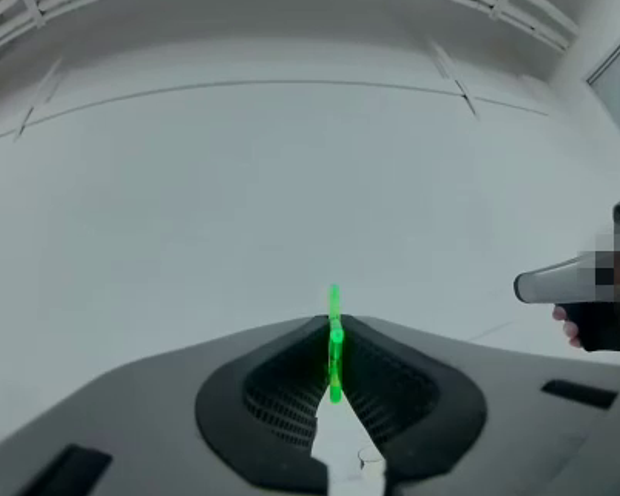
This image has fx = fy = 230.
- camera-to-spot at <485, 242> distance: 26.0 inches
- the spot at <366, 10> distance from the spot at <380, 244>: 60.8 inches
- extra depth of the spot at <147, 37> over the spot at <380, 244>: 8.3 inches
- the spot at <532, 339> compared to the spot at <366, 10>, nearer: the spot at <532, 339>
